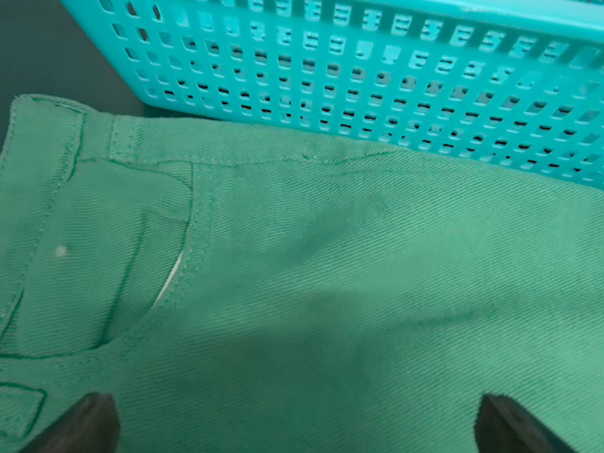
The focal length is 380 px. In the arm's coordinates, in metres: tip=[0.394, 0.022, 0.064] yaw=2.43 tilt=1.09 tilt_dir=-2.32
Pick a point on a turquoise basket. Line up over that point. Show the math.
Turquoise basket: at (587, 29)
Spot straight below the gripper: (292, 442)
Offset right in the image ≈ 0.080 m
Offset up in the image ≈ 0.088 m
Image right, in the arm's axes = (cos(yaw), sin(yaw)) = (cos(2.43), sin(2.43)) = (-0.757, 0.653)
Image up, in the arm's axes = (-sin(yaw), cos(yaw)) = (-0.653, -0.757)
Move = offset right × image right + offset up × image up = 0.080 × (-0.757, 0.653) + 0.088 × (-0.653, -0.757) = (-0.118, -0.014) m
New position = tip + move = (0.394, 0.022) + (-0.118, -0.014) = (0.276, 0.008) m
Length of the move = √((-0.118)² + (-0.014)²) = 0.119 m
Lined up already (within 0.02 m)? 0.119 ≥ 0.02, so no
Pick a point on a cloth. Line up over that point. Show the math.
Cloth: at (298, 292)
Spot straight below the gripper: (292, 442)
Offset right in the image ≈ 0.001 m
Offset up in the image ≈ 0.052 m
Image right, in the arm's axes = (cos(yaw), sin(yaw)) = (cos(2.43), sin(2.43)) = (-0.757, 0.653)
Image up, in the arm's axes = (-sin(yaw), cos(yaw)) = (-0.653, -0.757)
Move = offset right × image right + offset up × image up = 0.001 × (-0.757, 0.653) + 0.052 × (-0.653, -0.757) = (-0.035, -0.039) m
New position = tip + move = (0.394, 0.022) + (-0.035, -0.039) = (0.359, -0.017) m
Length of the move = √((-0.035)² + (-0.039)²) = 0.052 m
Lined up already (within 0.02 m)? 0.052 ≥ 0.02, so no
